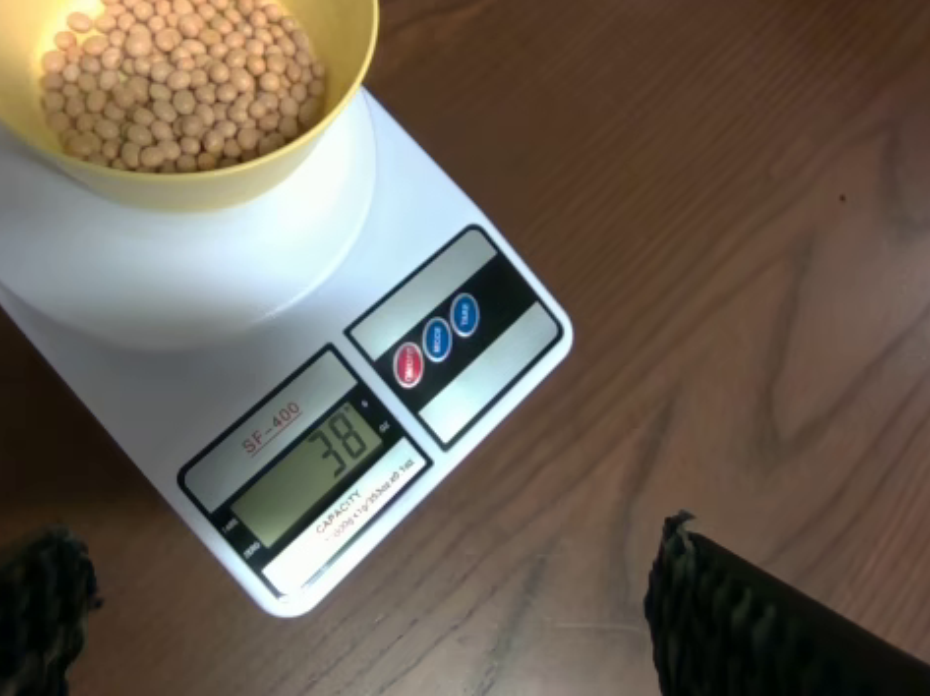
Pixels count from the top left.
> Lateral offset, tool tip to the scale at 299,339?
Left by 1.0in.
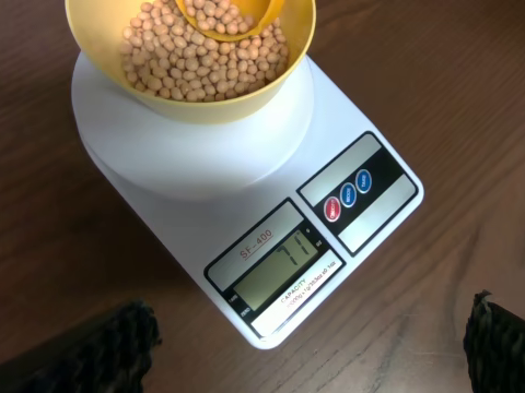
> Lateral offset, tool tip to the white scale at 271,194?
Left by 1.0in.
